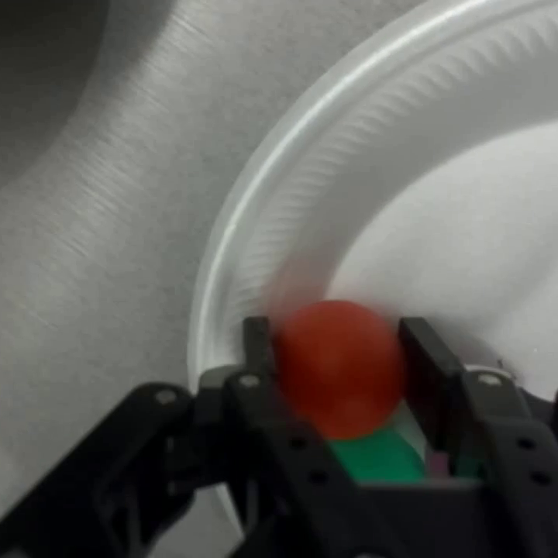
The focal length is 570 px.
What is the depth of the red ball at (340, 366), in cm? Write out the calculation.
Real size: about 3.7 cm
Endpoints: (330, 300), (351, 437)
Size in the image = sqrt((351 - 330)^2 + (437 - 300)^2) = 139 px
Distance from the camera = focal length * real size / size in the image = 570 * 3.7 / 139 = 15.2 cm
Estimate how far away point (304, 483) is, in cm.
8.7
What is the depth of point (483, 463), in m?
0.10
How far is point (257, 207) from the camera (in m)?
0.15
